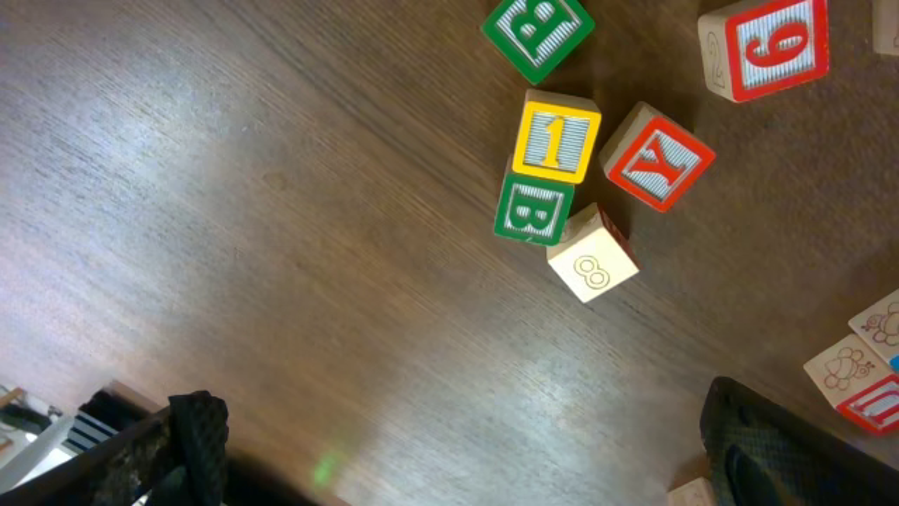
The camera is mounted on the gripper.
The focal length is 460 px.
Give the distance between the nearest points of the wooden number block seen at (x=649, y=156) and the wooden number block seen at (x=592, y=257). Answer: 0.016 m
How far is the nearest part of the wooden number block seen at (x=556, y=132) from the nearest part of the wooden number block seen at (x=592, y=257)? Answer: 0.021 m
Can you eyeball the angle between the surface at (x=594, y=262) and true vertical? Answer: 90°
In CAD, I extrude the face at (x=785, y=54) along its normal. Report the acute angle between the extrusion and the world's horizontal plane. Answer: 89°
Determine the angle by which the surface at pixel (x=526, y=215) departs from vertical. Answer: 88°
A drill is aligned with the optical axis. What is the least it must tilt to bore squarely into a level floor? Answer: 30°
